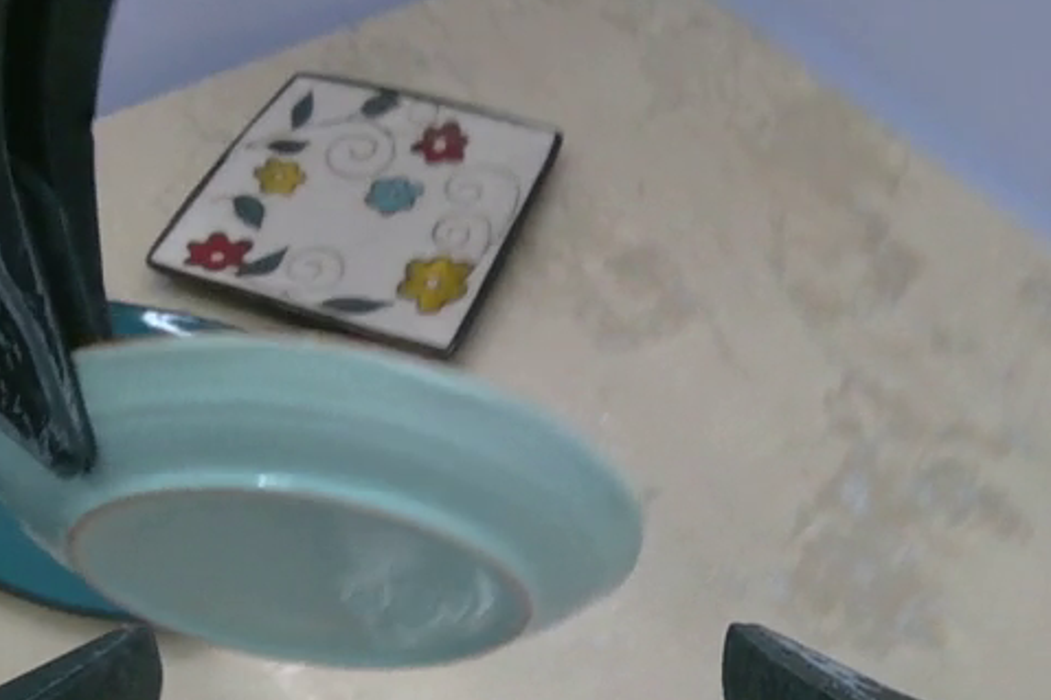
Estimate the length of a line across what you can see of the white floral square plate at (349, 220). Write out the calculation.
Physical size ≈ 20.9 cm
Edges: (216, 166), (509, 245)
Apparent size = sqrt((509 - 216)^2 + (245 - 166)^2) = 303 px
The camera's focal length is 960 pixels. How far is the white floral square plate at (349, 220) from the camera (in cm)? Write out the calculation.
Distance from the camera = focal length * physical size / apparent size = 960 * 20.9 / 303 = 66.2 cm
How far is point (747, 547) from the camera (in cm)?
49.5
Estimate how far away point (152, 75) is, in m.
0.732
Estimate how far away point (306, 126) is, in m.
0.676
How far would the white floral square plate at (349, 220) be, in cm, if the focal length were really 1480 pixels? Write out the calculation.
Distance from the camera = focal length * physical size / apparent size = 1480 * 20.9 / 303 = 102.1 cm
